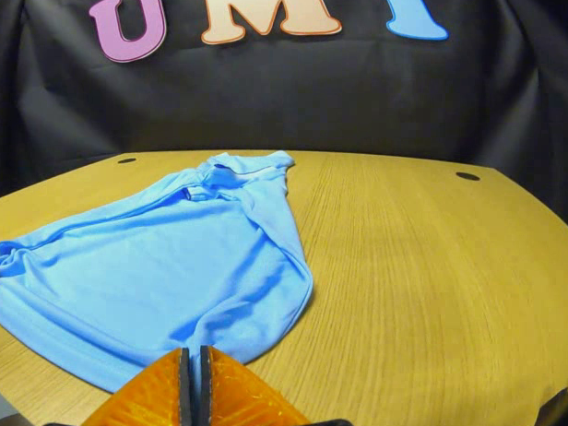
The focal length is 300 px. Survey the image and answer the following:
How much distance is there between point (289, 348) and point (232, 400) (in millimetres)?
76

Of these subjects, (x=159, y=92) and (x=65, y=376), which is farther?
(x=159, y=92)

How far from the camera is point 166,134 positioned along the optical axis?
2.550 ft

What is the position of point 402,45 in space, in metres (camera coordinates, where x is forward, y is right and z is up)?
(0.575, 0.336, 0.457)

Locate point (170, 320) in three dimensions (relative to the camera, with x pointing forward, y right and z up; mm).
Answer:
(173, -72, -82)

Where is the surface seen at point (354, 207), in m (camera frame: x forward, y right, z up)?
(0.373, 0.092, 0.008)

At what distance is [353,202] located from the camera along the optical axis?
0.393m

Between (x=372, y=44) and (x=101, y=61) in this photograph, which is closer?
(x=372, y=44)

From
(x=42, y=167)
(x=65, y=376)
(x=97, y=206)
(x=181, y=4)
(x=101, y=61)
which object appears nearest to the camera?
(x=65, y=376)

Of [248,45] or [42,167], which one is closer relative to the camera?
[248,45]

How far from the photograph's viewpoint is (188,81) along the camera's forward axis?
0.693m

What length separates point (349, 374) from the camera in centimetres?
13.9

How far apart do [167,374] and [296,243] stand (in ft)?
0.619

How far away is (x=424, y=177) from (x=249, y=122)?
0.457m

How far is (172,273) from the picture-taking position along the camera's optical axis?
228mm

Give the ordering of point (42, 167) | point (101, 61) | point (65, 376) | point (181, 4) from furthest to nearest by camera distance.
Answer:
point (42, 167) > point (101, 61) > point (181, 4) > point (65, 376)

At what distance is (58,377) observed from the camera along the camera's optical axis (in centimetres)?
10.8

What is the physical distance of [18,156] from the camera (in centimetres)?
70.4

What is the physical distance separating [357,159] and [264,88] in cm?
29.8

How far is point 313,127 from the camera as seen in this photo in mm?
719

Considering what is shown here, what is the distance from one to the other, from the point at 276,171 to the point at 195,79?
43.9cm

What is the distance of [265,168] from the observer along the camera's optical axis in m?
0.493
